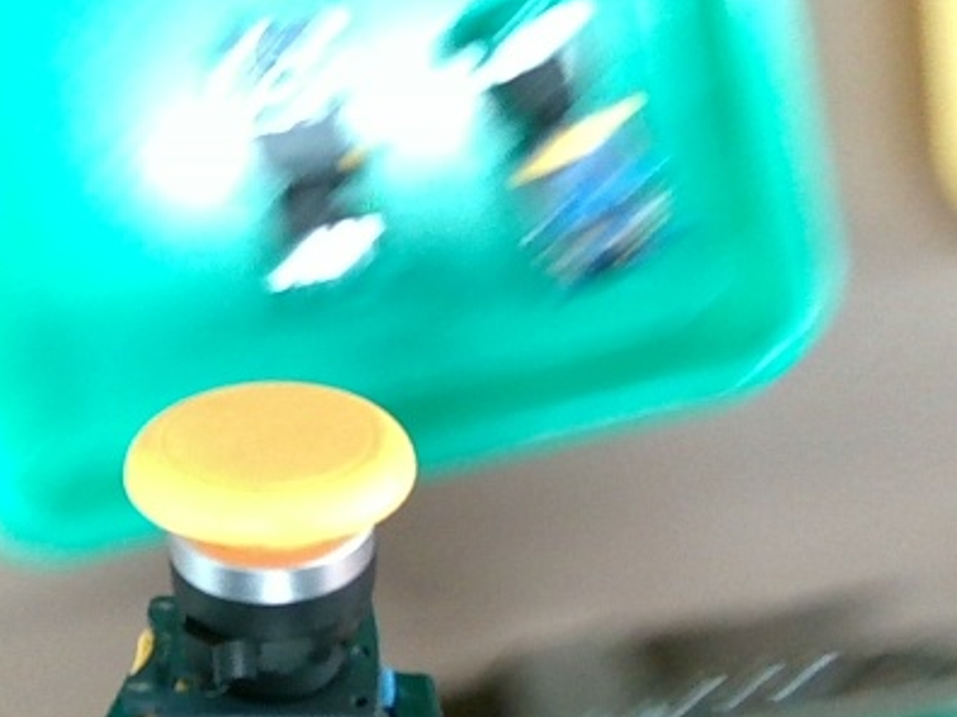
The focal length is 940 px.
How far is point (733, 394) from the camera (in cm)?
26.0
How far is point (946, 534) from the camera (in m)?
0.29
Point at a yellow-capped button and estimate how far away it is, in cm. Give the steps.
Position in the image: (269, 471)
Edge pixels: (126, 473), (414, 473)
Span in the image = 414 − 126 = 288 px
Real span ≈ 4.1 cm
Distance = focal length × real span / span in the image = 940 × 4.1 / 288 = 13.4 cm
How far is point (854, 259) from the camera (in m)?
0.27
